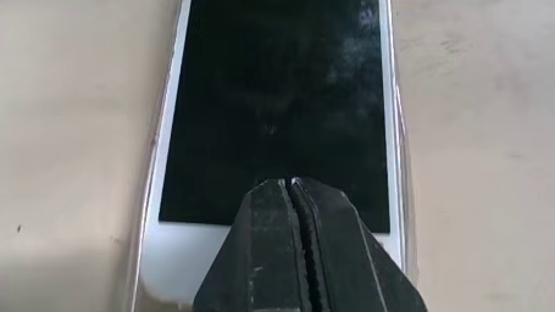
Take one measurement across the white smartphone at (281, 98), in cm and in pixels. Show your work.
True size ~ 5.9 cm
Edge pixels: (163, 101), (396, 97)
Size in pixels = sqrt((396 - 163)**2 + (101 - 97)**2) = 233 px
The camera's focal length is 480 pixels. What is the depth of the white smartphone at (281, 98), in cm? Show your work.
Distance from the camera = focal length * true size / size in pixels = 480 * 5.9 / 233 = 12.2 cm
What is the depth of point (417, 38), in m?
0.138
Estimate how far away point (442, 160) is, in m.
0.119
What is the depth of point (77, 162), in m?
0.124
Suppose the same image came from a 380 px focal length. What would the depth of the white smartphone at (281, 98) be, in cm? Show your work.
Distance from the camera = focal length * true size / size in pixels = 380 * 5.9 / 233 = 9.6 cm
